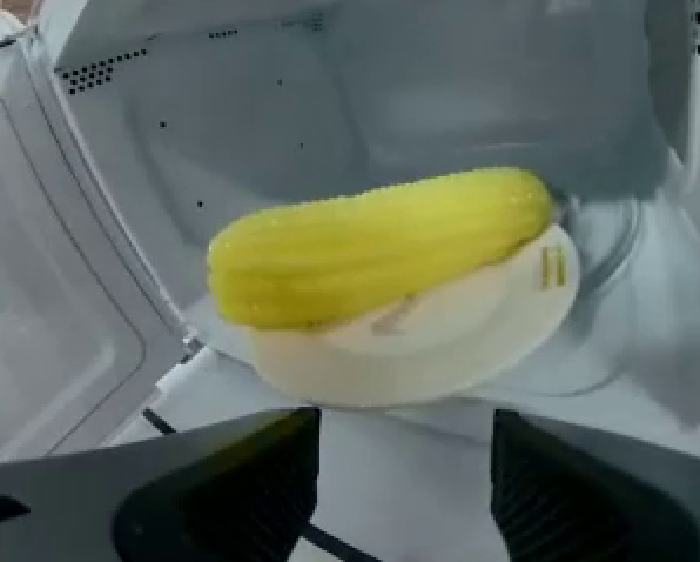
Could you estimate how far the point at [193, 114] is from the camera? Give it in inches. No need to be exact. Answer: approx. 9 inches
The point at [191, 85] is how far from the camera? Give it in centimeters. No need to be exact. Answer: approx. 23 centimeters
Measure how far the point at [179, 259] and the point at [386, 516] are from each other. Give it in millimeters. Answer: approx. 205 millimeters
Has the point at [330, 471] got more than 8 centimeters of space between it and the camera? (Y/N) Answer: Y
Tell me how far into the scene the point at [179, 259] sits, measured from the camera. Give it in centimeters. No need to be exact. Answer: approx. 24 centimeters
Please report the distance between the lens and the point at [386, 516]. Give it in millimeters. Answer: approx. 130 millimeters
